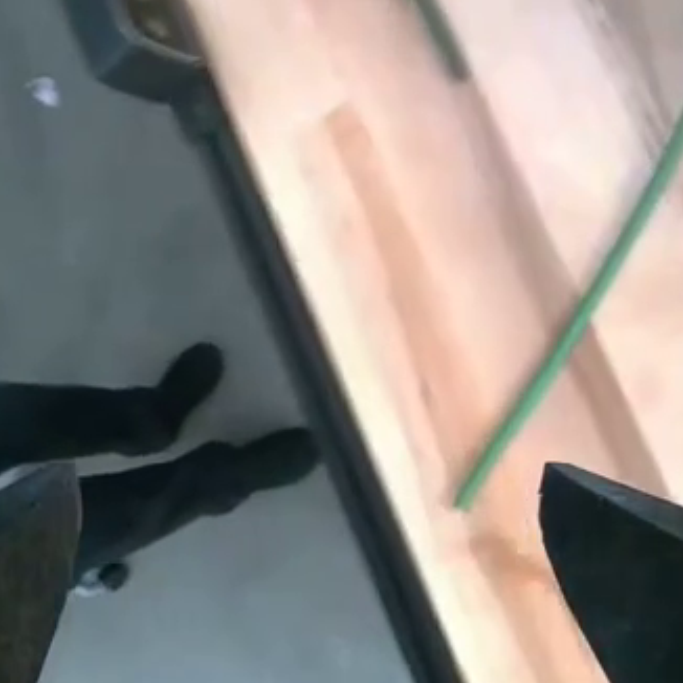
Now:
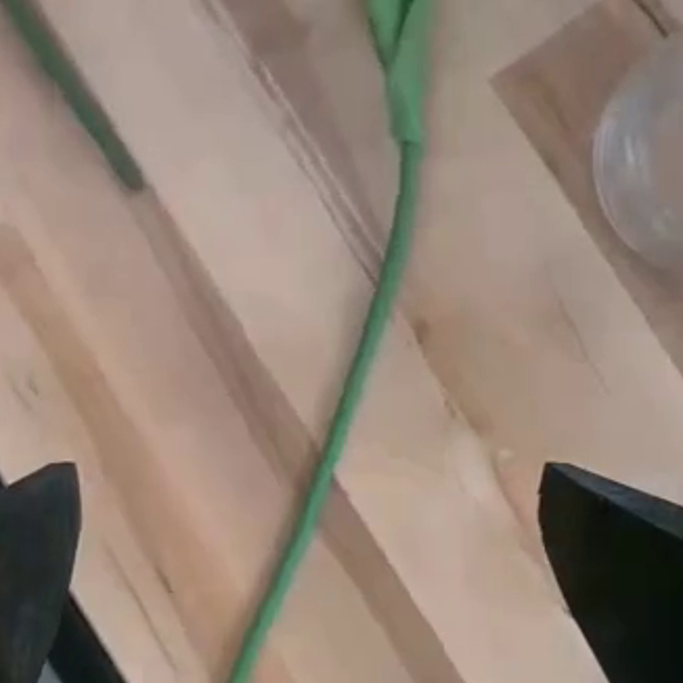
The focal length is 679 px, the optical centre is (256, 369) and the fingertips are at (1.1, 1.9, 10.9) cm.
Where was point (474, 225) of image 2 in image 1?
out of view
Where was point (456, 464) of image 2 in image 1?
out of view
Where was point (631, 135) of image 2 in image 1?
out of view
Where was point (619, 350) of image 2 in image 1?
out of view
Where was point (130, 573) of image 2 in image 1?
[399, 385]
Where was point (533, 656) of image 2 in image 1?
out of view
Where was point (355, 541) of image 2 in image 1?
[597, 377]
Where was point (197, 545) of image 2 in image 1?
[459, 369]
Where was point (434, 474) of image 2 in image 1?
[680, 328]
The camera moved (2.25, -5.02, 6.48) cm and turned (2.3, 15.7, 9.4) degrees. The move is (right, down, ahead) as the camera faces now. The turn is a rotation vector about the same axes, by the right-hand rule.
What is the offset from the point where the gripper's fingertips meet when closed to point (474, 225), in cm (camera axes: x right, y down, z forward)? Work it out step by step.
In image 1: out of view, so can't triangulate
Depth ≈ 17.4 cm
Right of the camera = (x - centre x) × depth / focal length = (474 - 256) × 17.4 / 679 = 5.6 cm
Down from the camera = (y - centre y) × depth / focal length = (225 - 369) × 17.4 / 679 = -3.7 cm
From the fingertips = (right, down, depth) - fingertips = (5.6, -3.7, 17.4) - (1.1, 1.9, 10.9) = (4.5, -5.6, 6.5) cm
Between the fingers? no
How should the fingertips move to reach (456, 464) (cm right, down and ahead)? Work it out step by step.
In image 1: out of view, so can't triangulate
Depth ≈ 18.3 cm
Right of the camera = (x - centre x) × depth / focal length = (456 - 256) × 18.3 / 679 = 5.4 cm
Down from the camera = (y - centre y) × depth / focal length = (464 - 369) × 18.3 / 679 = 2.6 cm
From the fingertips = (right, down, depth) - fingertips = (5.4, 2.6, 18.3) - (1.1, 1.9, 10.9) = (4.3, 0.7, 7.4) cm
Between the fingers? no
